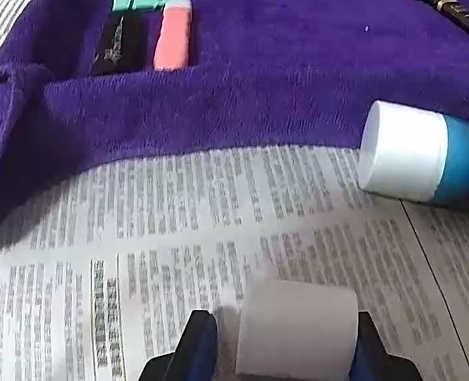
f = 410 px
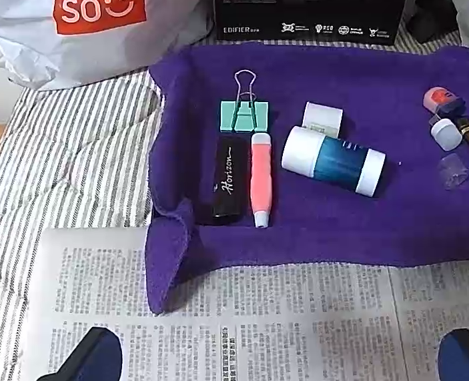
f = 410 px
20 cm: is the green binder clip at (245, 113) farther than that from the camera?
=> yep
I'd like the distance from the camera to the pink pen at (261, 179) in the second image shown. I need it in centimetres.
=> It's roughly 31.5 cm from the lens.
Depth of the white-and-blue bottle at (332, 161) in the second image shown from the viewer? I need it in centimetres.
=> That's 29.8 cm.
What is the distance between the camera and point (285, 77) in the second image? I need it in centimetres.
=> Roughly 38.8 cm from the viewpoint.
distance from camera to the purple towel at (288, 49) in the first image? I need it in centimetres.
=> Around 21.1 cm.
